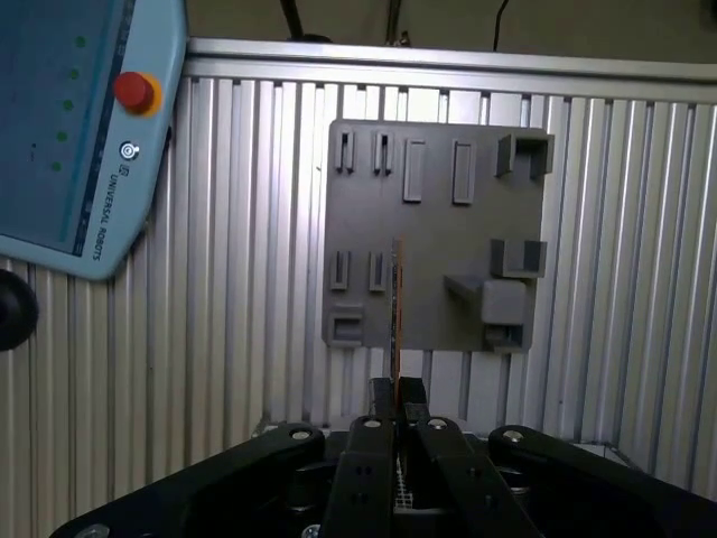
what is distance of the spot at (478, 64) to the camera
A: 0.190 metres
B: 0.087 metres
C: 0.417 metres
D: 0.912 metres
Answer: C
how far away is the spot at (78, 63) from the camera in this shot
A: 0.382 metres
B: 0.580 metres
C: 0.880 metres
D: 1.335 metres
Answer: A
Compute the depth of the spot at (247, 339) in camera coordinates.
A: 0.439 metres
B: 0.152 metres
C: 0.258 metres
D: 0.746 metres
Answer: A
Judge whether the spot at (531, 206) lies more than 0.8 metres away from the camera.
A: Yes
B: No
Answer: B
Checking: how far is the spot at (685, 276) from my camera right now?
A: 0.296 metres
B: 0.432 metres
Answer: B
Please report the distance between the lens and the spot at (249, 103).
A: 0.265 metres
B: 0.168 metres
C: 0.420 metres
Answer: C
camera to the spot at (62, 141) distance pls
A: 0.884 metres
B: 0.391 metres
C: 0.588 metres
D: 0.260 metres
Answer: B
